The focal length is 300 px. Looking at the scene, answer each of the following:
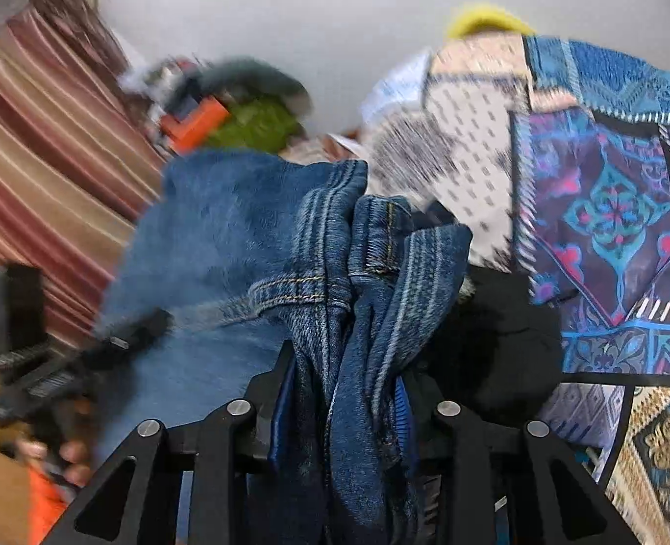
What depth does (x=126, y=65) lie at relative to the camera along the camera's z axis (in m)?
1.153

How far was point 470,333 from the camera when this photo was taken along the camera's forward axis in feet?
0.584

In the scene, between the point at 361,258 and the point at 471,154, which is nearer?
the point at 361,258

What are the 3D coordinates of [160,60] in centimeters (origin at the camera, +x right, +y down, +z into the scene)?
(-102.1, -124.0, 121.7)

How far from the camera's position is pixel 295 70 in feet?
3.734

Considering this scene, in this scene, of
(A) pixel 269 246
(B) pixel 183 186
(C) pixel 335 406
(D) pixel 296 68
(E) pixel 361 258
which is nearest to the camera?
(C) pixel 335 406

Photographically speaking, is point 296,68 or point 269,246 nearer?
point 269,246

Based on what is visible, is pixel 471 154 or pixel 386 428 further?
pixel 471 154

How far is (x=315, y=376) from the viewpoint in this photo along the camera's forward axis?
90mm

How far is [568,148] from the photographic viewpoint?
20.3cm

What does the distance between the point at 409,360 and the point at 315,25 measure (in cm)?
130.0

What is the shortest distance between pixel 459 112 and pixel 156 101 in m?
1.737

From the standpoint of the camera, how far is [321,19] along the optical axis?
0.871m

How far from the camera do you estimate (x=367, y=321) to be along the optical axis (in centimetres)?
9.2

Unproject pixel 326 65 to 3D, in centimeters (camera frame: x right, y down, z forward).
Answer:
(-4.1, -88.3, 107.4)

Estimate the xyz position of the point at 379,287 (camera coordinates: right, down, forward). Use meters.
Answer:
(0.014, 0.005, 0.097)

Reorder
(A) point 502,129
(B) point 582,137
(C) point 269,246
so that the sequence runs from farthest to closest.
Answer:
(A) point 502,129 → (B) point 582,137 → (C) point 269,246

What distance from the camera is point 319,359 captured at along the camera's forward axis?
9.0 centimetres

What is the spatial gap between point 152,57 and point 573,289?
2070 millimetres

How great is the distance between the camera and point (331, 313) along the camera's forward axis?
9.4 cm

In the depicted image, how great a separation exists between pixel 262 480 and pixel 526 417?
156 millimetres

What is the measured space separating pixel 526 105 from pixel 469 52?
12.0 cm

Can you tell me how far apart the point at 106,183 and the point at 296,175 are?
1.584 meters
